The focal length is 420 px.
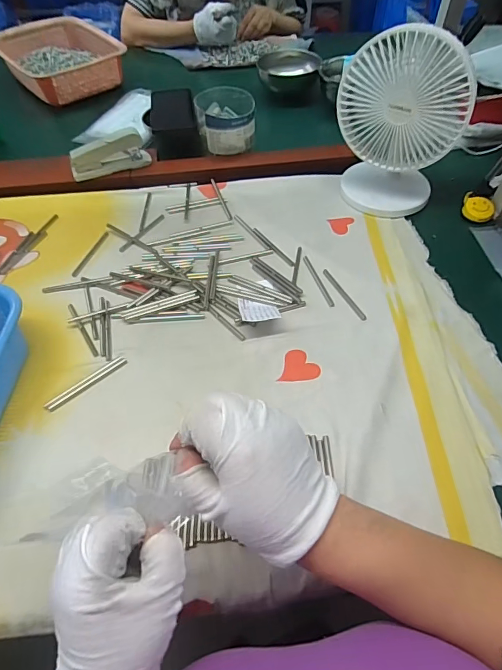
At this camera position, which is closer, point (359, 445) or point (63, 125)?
point (359, 445)

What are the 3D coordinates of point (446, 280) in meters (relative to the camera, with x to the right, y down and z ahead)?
(0.253, -0.070, 0.543)

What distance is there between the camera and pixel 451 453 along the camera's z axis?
1.338ft

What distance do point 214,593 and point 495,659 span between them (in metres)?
0.199

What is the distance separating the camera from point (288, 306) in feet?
1.708

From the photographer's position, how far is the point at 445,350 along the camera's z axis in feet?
1.579

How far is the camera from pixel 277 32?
3.552ft

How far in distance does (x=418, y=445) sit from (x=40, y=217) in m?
0.604

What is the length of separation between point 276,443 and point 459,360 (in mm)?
302

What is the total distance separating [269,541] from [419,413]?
0.247m

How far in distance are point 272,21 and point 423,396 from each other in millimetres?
1056

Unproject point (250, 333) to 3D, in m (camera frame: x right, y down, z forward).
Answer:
(-0.001, -0.002, 0.496)

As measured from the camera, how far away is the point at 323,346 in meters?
0.489

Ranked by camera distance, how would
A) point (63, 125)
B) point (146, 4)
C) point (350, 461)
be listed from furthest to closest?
point (146, 4), point (63, 125), point (350, 461)

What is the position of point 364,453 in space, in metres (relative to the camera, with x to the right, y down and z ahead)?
(0.109, 0.113, 0.404)

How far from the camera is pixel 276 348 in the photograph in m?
0.484

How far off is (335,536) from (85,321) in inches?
15.07

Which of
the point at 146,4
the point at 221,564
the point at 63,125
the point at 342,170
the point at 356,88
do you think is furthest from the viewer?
the point at 146,4

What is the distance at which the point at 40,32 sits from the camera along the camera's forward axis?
36.88 inches

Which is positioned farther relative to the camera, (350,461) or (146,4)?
(146,4)

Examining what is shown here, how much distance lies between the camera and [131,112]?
0.795 m

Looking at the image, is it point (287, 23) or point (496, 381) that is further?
point (287, 23)

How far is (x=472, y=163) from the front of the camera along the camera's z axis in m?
0.699
